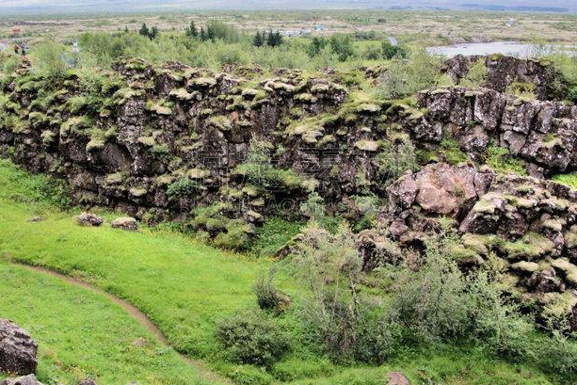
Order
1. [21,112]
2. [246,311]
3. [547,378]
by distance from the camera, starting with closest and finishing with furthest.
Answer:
[547,378]
[246,311]
[21,112]

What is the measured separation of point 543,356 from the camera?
21.2m

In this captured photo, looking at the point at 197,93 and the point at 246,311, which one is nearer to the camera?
the point at 246,311

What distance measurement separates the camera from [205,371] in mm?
21544

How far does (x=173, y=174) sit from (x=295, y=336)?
2097 centimetres

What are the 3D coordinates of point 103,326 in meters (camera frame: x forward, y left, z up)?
(23.62, 9.76, -7.03)

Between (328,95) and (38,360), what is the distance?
29.2 m

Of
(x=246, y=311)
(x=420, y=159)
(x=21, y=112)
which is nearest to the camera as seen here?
(x=246, y=311)

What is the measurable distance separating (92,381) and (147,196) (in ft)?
75.0

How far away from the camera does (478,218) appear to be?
83.9 ft

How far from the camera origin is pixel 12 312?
76.7 ft

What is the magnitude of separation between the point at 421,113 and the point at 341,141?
6.88 m

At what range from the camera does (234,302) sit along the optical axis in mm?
26382

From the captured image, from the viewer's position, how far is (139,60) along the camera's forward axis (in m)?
44.6

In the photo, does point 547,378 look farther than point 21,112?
No

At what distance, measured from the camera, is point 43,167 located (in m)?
43.8

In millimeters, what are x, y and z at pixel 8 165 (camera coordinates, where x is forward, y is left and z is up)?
(43916, 27579, 2709)

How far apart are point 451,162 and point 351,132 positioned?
27.8 ft

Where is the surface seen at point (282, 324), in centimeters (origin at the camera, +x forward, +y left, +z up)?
(2454, 30, -722)

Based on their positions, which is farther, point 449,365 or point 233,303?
point 233,303

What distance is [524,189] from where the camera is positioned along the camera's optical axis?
85.2 feet

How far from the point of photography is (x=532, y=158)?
33.4 m

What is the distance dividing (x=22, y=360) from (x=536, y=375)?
2231cm
